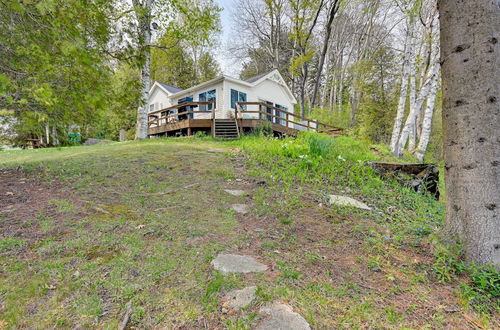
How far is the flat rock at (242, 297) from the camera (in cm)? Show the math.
Edges: (222, 304), (256, 294)
Real size: about 22.3 cm
Size in pixels = sqrt((256 - 222)^2 + (304 - 294)^2) = 35 px
Focal length: about 230 px
Depth = focal length * real size / size in pixels = 230 * 22.3 / 35 = 146.5 cm
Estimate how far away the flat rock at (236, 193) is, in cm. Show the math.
Edges: (224, 191), (246, 192)
Real size: about 34.3 cm
Size in pixels = sqrt((246 - 224)^2 + (192 - 191)^2) = 22 px
Depth = focal length * real size / size in pixels = 230 * 34.3 / 22 = 358.6 cm
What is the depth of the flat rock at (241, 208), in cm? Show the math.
Edges: (231, 208), (249, 208)
Real size: about 24.8 cm
Size in pixels = 249 - 231 = 18 px
Depth = focal length * real size / size in pixels = 230 * 24.8 / 18 = 316.9 cm
